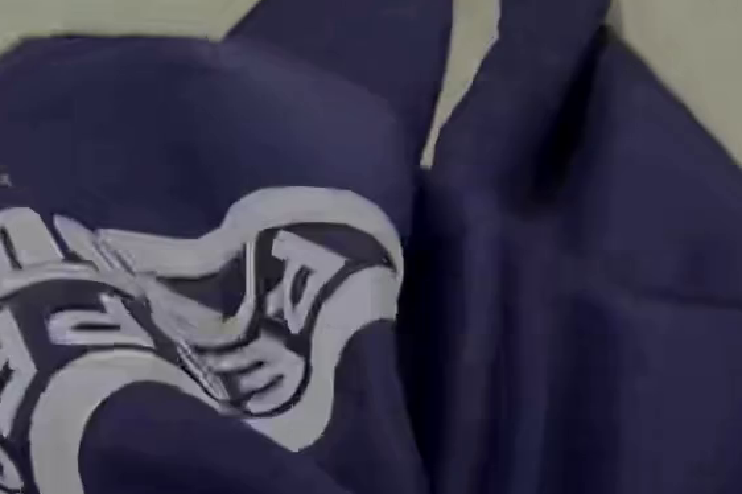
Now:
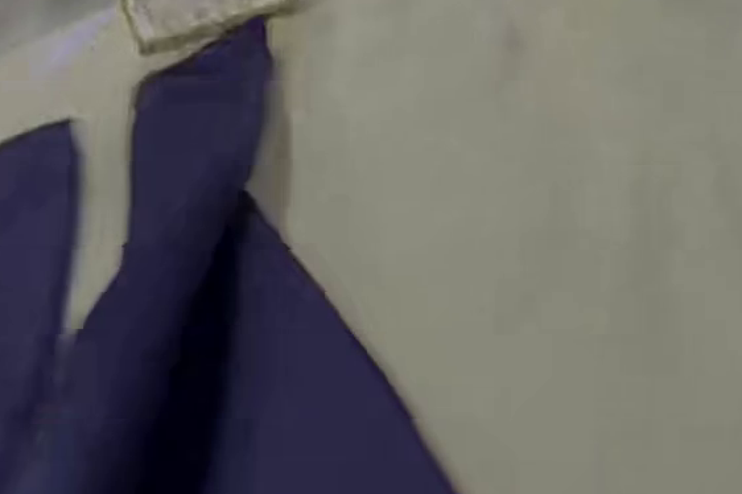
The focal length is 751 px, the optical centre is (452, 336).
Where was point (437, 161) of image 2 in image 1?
[740, 71]
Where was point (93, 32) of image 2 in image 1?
out of view
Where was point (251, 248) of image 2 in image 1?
[611, 61]
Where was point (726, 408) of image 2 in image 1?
out of view
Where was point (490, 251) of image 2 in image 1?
out of view
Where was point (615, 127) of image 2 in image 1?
out of view
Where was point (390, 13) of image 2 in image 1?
out of view
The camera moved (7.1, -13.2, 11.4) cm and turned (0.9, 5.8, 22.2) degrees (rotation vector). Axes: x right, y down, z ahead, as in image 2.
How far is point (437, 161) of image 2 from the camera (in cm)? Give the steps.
Match in image 1: (740, 71)
Lens distortion: too large to triangulate
Depth by eye ≈ 34.9 cm
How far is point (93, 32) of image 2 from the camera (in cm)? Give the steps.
Match in image 1: out of view, so can't triangulate
Depth by eye ≈ 69.9 cm
